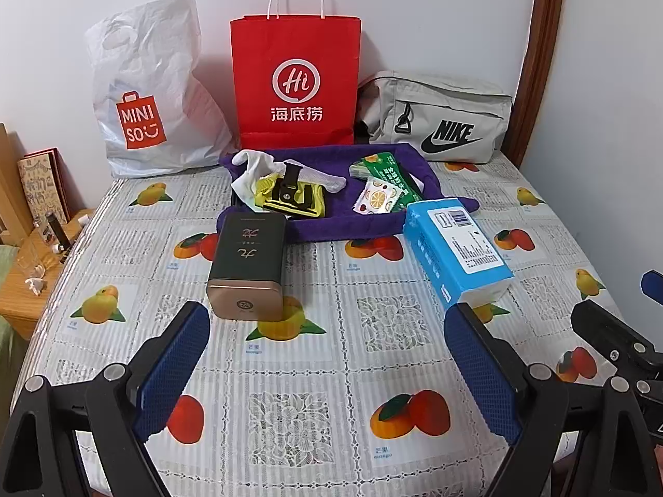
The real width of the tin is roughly 7.8 cm.
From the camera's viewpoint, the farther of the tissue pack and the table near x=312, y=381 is the tissue pack.
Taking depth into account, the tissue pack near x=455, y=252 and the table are 22.4 cm apart.
